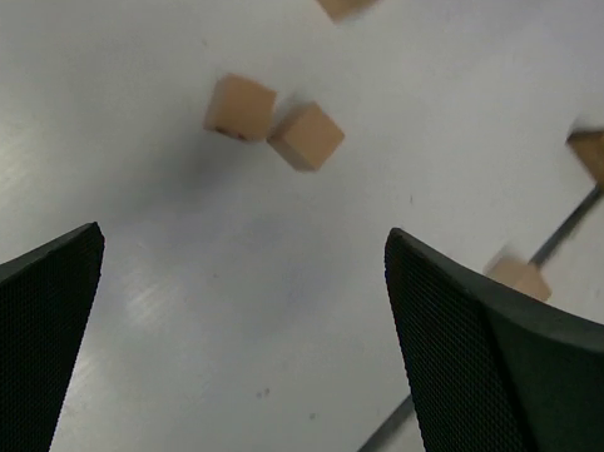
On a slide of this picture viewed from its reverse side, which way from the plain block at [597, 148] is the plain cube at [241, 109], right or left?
right

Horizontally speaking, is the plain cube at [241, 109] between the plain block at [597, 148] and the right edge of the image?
no

